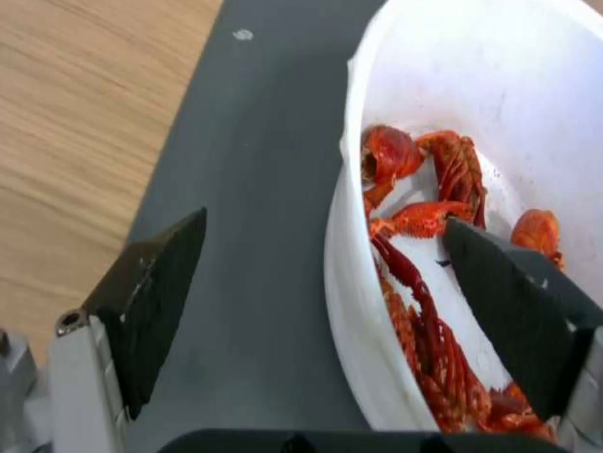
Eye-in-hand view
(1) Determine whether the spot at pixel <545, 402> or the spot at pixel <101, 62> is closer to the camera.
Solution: The spot at pixel <545, 402>
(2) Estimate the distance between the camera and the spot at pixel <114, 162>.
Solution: 7.3 in
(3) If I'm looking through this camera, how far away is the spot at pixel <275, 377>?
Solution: 6.8 in
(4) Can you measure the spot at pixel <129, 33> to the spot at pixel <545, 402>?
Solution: 10.4 in
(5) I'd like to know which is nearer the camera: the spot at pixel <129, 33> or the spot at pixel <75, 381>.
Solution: The spot at pixel <75, 381>
